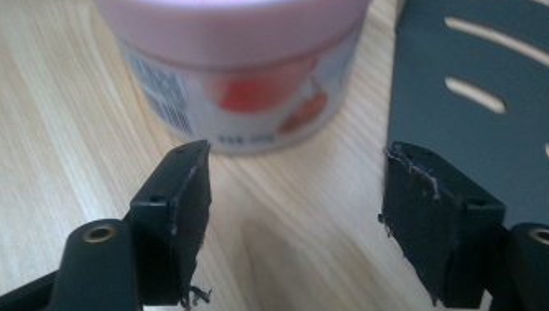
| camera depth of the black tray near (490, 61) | 16.4 centimetres |
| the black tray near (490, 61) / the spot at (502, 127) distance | 3.7 centimetres |
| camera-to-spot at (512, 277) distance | 6.3 centimetres |
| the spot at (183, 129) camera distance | 13.3 centimetres |
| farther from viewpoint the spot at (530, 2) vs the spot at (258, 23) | the spot at (530, 2) |
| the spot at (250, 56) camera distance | 9.5 centimetres |
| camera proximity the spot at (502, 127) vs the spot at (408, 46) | the spot at (502, 127) |
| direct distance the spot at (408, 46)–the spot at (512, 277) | 12.9 centimetres |
